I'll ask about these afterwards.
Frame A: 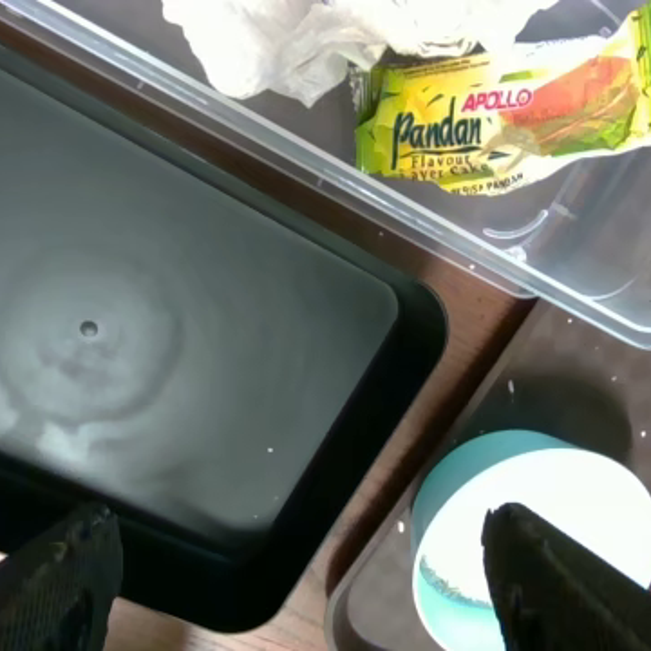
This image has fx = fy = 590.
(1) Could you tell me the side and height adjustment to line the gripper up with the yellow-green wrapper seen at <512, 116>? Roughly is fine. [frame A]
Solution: 9 centimeters right, 4 centimeters up
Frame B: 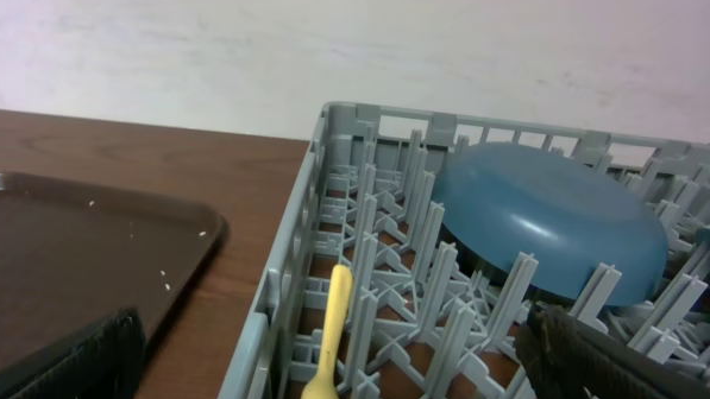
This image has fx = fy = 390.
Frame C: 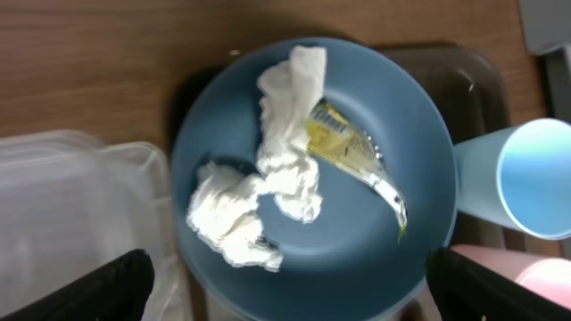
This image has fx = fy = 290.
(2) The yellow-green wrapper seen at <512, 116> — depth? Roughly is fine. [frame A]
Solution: 25 centimeters
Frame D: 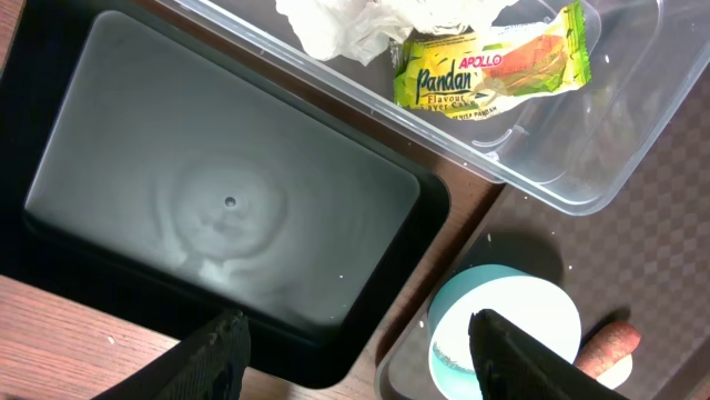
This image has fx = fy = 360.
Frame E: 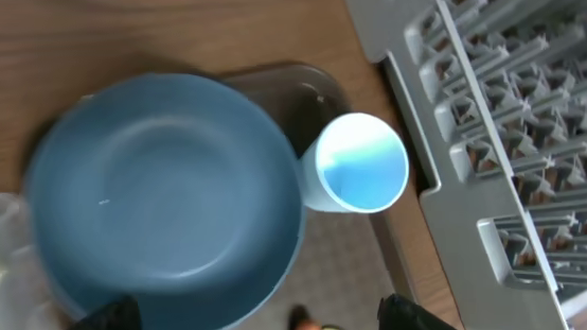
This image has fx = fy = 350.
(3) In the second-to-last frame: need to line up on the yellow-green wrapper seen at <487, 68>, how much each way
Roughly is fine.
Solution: 9 centimeters right, 4 centimeters up
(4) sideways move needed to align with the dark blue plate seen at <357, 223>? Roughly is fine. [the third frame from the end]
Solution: 6 centimeters right
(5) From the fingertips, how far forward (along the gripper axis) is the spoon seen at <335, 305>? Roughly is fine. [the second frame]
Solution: 15 centimeters
